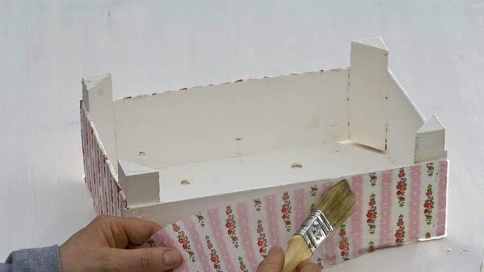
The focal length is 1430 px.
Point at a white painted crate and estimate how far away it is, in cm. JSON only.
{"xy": [249, 138], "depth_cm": 154.8}
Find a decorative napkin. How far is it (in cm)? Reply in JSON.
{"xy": [273, 223], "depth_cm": 133.6}
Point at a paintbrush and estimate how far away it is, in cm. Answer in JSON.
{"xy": [318, 227], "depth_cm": 132.6}
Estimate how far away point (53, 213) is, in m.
1.46
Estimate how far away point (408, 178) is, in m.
1.36
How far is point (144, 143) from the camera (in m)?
1.51
